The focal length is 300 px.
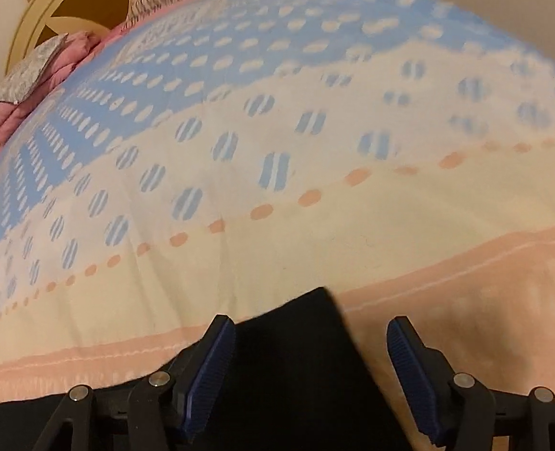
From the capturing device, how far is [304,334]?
0.135m

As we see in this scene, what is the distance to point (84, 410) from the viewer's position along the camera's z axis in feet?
0.179

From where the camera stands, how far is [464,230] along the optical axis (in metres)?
0.137

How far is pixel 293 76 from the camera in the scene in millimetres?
259

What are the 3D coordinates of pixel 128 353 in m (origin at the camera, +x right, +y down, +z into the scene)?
(-0.097, 0.079, 0.159)

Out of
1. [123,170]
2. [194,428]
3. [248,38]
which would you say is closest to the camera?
[194,428]

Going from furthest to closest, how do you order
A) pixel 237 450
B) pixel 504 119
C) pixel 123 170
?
pixel 123 170
pixel 504 119
pixel 237 450

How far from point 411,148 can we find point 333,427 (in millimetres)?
170

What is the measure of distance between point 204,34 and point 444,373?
0.548 metres

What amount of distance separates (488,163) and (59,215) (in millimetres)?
410

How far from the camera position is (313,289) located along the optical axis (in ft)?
0.487

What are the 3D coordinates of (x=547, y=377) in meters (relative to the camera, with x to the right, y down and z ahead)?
(0.123, 0.069, 0.079)

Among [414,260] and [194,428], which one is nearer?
[194,428]

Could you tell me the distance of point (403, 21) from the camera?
28.0 cm

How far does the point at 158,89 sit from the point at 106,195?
17.7 cm

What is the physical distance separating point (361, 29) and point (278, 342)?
0.339 metres

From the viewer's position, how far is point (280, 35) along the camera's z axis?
0.327 meters

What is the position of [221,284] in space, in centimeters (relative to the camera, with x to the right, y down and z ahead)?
(-3.3, 3.4, 16.7)

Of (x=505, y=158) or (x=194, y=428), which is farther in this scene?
(x=505, y=158)

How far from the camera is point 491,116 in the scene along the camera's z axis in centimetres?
17.2

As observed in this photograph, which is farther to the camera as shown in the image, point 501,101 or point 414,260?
point 501,101

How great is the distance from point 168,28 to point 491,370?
80.6 centimetres

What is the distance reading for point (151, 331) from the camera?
0.538ft
